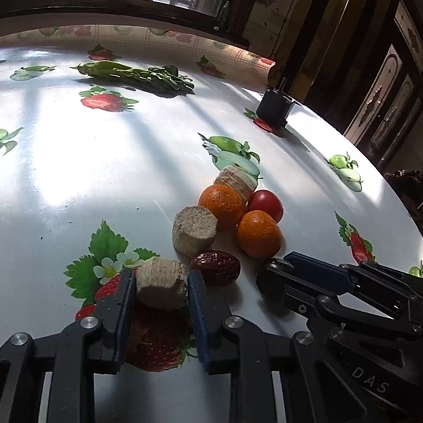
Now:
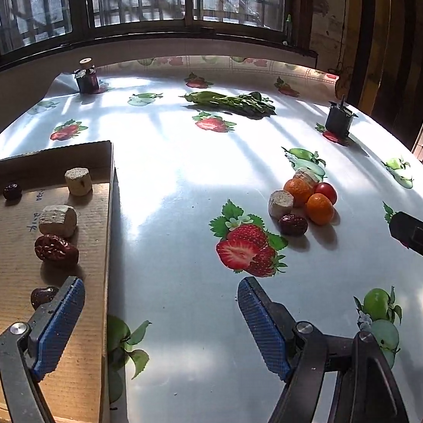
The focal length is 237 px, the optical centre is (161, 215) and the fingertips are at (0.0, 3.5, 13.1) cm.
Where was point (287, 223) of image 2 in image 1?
[205, 269]
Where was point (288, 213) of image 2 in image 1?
[207, 250]
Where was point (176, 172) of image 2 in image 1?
[31, 173]
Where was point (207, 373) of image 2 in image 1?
out of view
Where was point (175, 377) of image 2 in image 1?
out of view
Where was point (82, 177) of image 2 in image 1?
out of view
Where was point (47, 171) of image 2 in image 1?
out of view
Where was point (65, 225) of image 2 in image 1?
out of view
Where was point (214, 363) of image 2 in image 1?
out of view
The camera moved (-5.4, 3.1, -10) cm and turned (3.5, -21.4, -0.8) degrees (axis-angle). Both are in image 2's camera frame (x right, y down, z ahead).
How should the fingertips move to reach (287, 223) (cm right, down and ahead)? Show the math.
Same point in image 1: (205, 269)
Lens distortion: significant, but it mostly cancels in the depth
With the camera's turn undone = (205, 269) rotated by (-3.5, 21.4, 0.8) degrees = (309, 296)
Disparity in y = 296 - 223 = 73 px
Pixels from centre = 296 - 215 = 81 px
Depth = (focal length * move down - pixels from centre * move ahead) / disparity = (237 * 3.1 - 81 * (-10)) / 73 = (734.7 - (-810)) / 73 = 1544.7 / 73 = 21.2 cm
Right of the camera: about 12.6 cm
Down from the camera: about 0.8 cm
Offset = (right, down, depth) - fingertips = (12.6, 0.8, 21.2) - (0.0, 3.5, 13.1) = (12.6, -2.7, 8.1) cm
Between the fingers? no
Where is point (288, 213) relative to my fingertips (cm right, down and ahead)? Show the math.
Same point in image 1: (207, 250)
Lens distortion: significant, but it mostly cancels in the depth
With the camera's turn undone = (207, 250) rotated by (-3.5, 21.4, 0.8) degrees = (312, 274)
Disparity in y = 274 - 213 = 61 px
Pixels from centre = 274 - 215 = 59 px
Depth = (focal length * move down - pixels from centre * move ahead) / disparity = (237 * 3.1 - 59 * (-10)) / 61 = (734.7 - (-590)) / 61 = 1324.7 / 61 = 21.7 cm
Right of the camera: about 13.0 cm
Down from the camera: about -0.1 cm
Offset = (right, down, depth) - fingertips = (13.0, -0.1, 21.7) - (0.0, 3.5, 13.1) = (13.0, -3.6, 8.6) cm
Between the fingers? no
